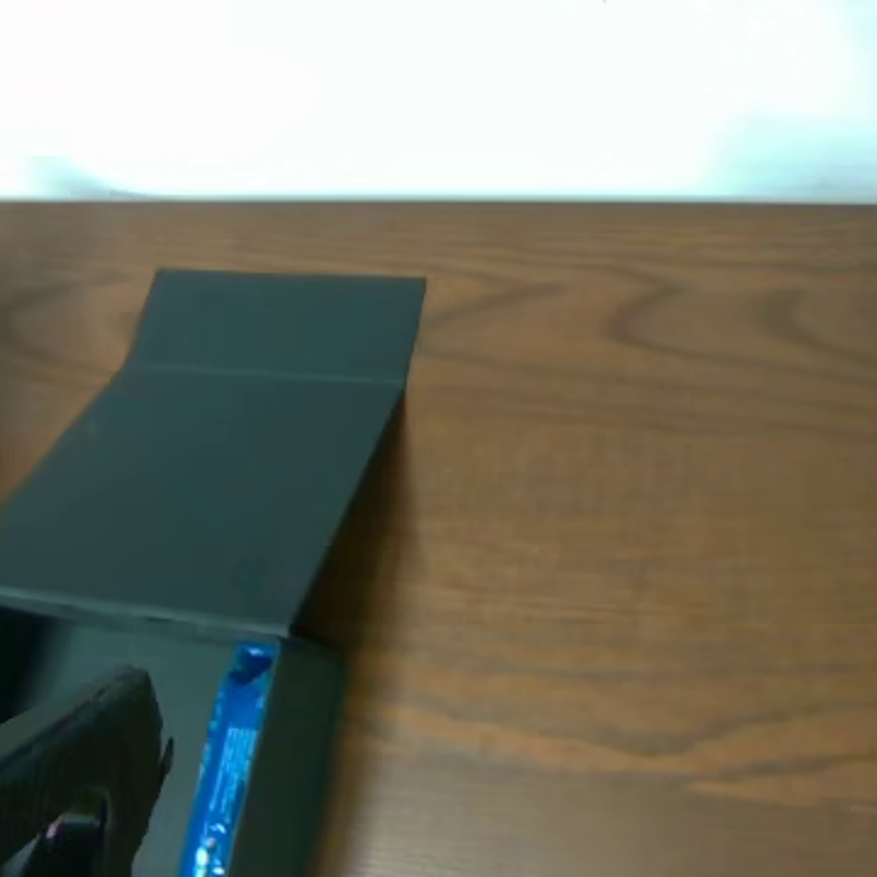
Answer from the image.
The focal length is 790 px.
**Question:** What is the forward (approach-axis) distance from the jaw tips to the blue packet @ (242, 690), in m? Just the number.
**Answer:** 0.238

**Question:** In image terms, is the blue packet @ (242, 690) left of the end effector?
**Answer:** Yes

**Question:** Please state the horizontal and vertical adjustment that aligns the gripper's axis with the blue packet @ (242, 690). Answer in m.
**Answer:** 0.149 to the left / 0.215 down

